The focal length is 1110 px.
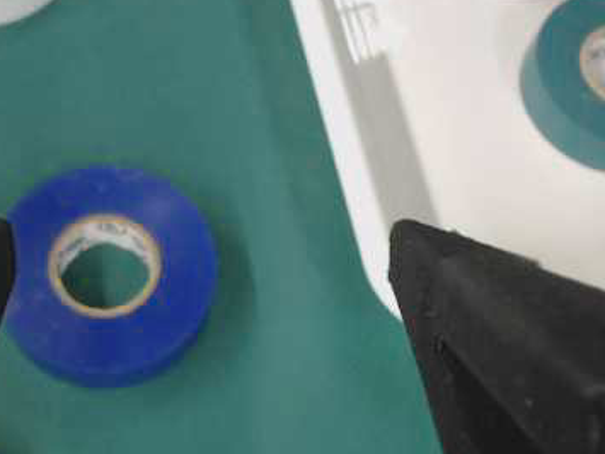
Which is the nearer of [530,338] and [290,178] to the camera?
[530,338]

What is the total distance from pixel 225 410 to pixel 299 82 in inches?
5.20

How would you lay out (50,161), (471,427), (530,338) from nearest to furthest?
1. (530,338)
2. (471,427)
3. (50,161)

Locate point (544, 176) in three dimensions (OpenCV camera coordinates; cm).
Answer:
(9.0, -1.9, 41.9)

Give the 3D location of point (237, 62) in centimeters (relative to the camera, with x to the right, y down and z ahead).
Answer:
(-2.5, -6.4, 42.6)

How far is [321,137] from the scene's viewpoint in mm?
416

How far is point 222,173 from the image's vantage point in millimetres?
405

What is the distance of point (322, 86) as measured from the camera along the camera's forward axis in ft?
1.246

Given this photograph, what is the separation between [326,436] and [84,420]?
0.263 feet

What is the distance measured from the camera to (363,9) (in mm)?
441

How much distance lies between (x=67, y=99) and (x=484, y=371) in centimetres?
31.7

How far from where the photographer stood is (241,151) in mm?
409

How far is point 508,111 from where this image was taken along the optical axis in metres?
0.429

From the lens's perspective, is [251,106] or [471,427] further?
[251,106]

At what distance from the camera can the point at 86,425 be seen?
0.359 meters

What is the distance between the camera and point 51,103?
1.337ft

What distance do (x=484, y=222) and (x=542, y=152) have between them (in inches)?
1.53

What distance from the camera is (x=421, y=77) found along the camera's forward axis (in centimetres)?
43.0

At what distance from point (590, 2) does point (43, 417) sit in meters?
0.254

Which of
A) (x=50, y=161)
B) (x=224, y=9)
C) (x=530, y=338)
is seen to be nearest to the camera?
(x=530, y=338)

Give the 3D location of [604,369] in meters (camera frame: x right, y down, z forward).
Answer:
(0.025, 0.012, 0.096)

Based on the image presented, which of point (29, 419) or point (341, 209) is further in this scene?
point (341, 209)

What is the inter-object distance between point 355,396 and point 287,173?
3.41 inches
